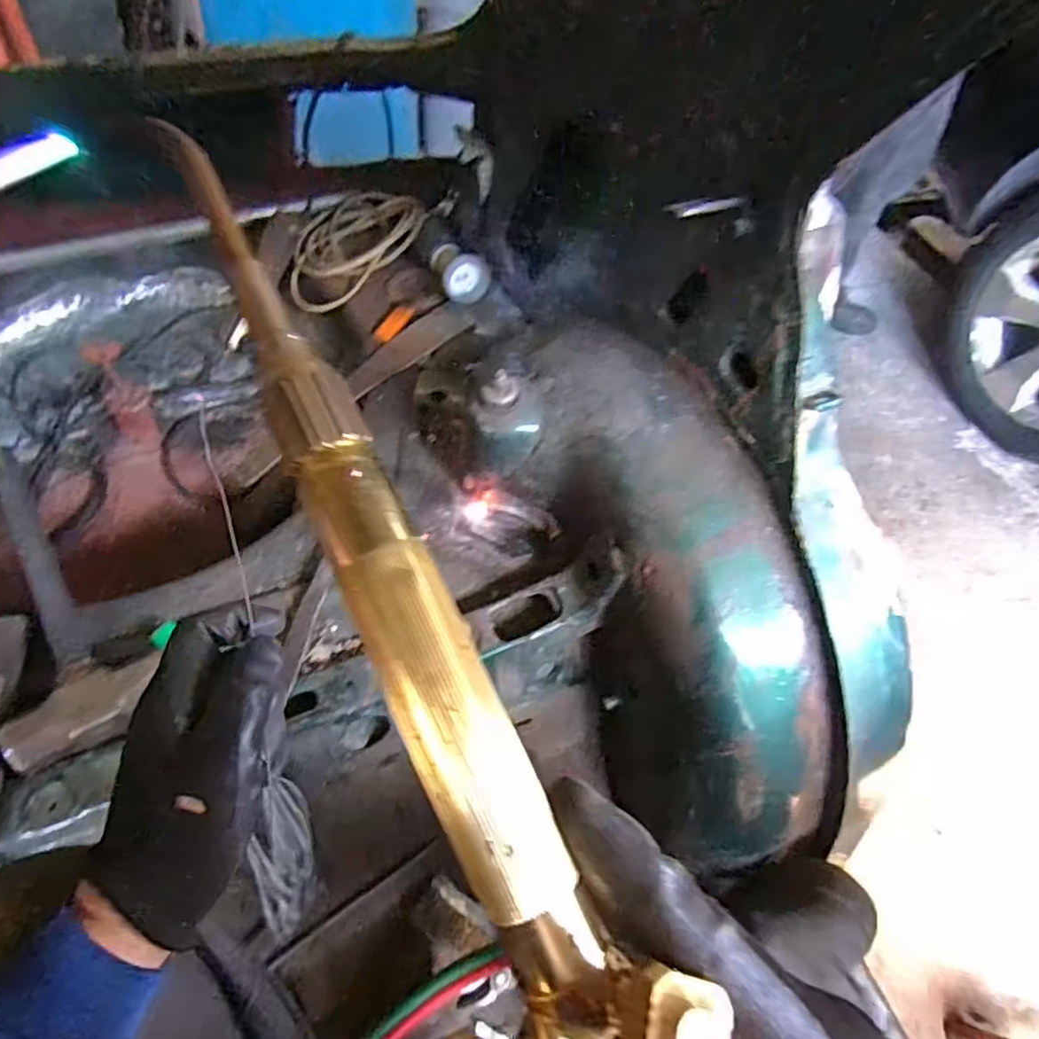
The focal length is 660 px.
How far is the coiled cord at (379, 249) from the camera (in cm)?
92.7
